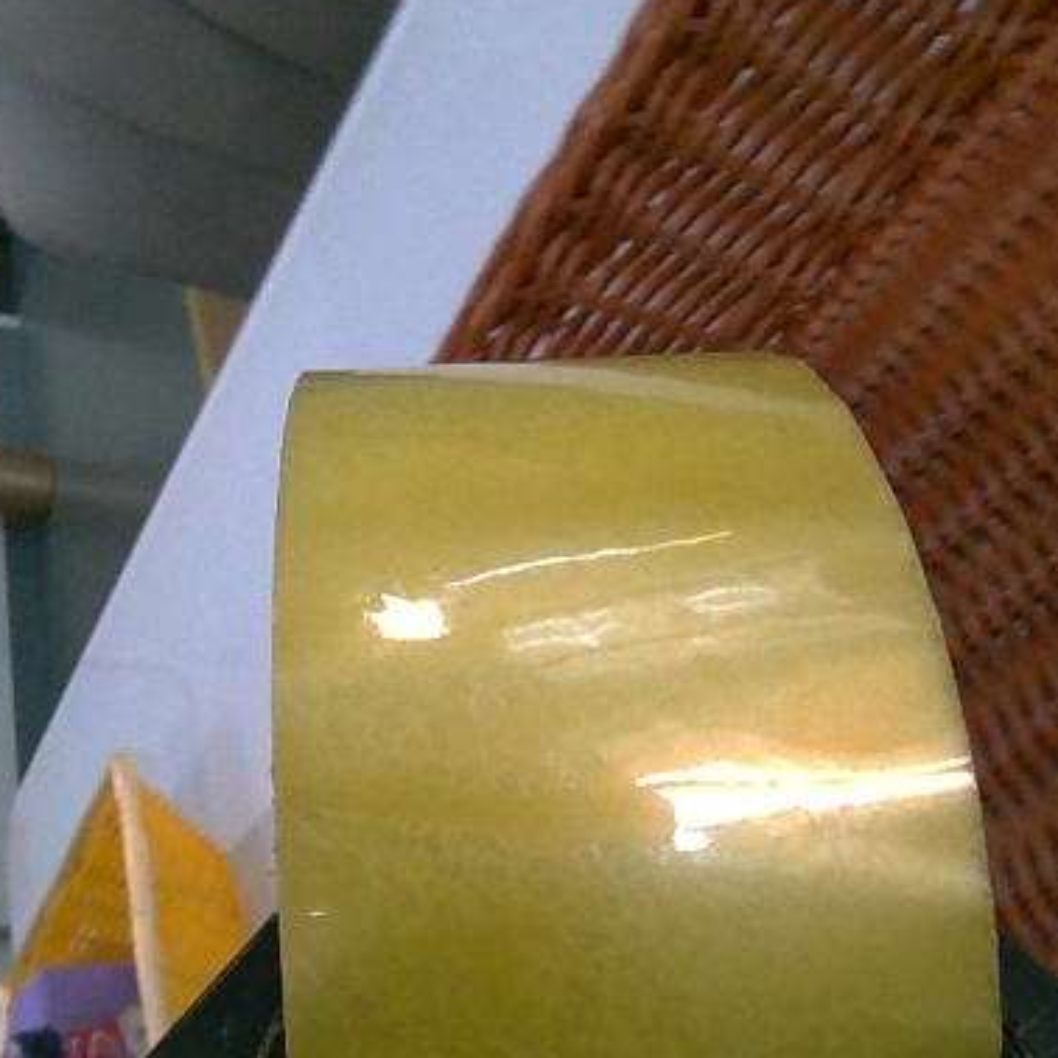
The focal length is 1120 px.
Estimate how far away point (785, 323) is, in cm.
25.9
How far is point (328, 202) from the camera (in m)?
0.507
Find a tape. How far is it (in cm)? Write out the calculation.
Pixel: (642, 1023)
Edges: (281, 855), (977, 825)
Span in pixels = √((977 − 281)² + (855 − 825)²) = 697 px
Real span ≈ 4.7 cm
Distance = focal length × real span ÷ span in pixels = 1120 × 4.7 ÷ 697 = 7.6 cm
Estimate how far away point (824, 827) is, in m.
0.076
